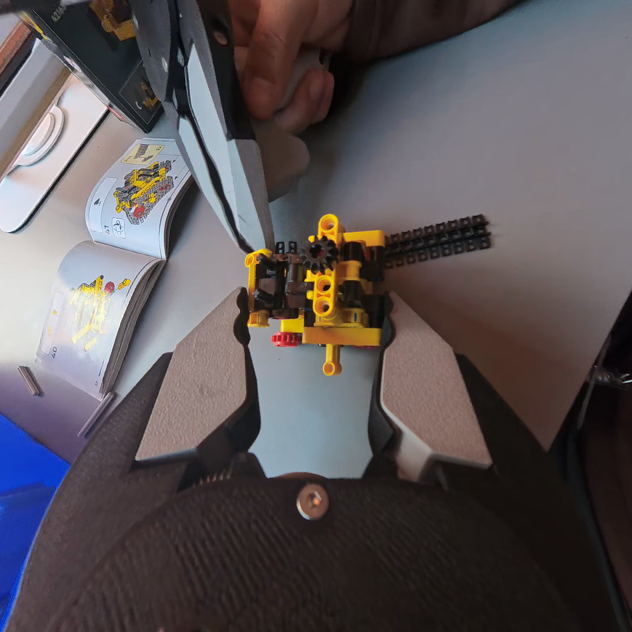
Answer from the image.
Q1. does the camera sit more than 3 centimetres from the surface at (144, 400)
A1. yes

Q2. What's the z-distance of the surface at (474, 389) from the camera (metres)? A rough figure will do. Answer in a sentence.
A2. In camera coordinates, the surface at (474, 389) has a depth of 0.08 metres.

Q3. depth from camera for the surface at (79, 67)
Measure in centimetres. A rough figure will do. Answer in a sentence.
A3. The distance from the camera to the surface at (79, 67) is 21 centimetres.

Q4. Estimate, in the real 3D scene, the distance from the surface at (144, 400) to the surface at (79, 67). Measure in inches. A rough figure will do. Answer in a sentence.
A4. The surface at (144, 400) and the surface at (79, 67) sit about 12 inches from each other.

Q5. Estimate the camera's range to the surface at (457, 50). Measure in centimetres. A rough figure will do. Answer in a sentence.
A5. The camera sees the surface at (457, 50) at a depth of 19 centimetres.

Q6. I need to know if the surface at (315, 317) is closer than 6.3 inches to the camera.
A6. yes

